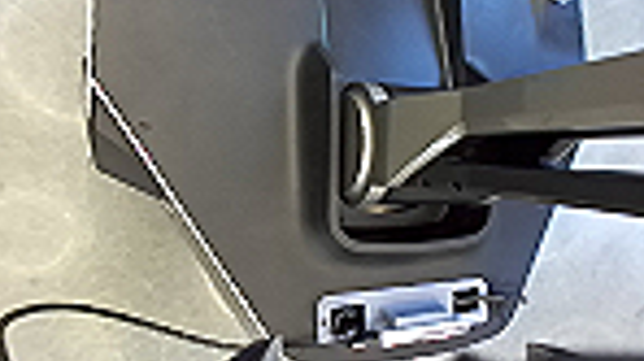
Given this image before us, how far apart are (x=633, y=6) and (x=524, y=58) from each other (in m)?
0.80

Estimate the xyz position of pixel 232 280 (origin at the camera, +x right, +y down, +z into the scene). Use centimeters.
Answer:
(-8.6, 9.7, 38.5)

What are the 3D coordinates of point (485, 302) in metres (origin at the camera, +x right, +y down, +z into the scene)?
(0.205, 0.153, 0.489)

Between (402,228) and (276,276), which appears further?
(402,228)

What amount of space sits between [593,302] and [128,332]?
1183mm

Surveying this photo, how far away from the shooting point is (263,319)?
0.39 m

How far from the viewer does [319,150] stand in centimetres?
39.9

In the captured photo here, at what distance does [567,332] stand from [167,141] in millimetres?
1129

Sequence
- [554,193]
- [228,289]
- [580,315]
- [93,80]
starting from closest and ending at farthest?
[554,193]
[93,80]
[228,289]
[580,315]

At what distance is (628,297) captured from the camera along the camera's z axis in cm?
115.4

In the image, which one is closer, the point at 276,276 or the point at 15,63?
the point at 276,276

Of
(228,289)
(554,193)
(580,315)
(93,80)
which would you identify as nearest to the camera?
(554,193)

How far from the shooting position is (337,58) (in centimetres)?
46.8

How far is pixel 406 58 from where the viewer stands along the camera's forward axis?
0.51 metres

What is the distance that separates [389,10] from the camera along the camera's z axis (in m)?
0.51

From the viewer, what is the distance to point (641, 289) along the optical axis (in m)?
1.17

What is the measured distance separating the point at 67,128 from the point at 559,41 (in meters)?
0.76

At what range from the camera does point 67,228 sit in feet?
2.15

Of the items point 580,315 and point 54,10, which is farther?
point 580,315

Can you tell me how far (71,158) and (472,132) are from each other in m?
0.62

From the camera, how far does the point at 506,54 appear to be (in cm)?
52.9

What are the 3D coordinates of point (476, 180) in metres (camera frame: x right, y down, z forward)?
(0.113, 0.000, 0.285)

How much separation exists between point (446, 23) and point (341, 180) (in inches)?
11.43
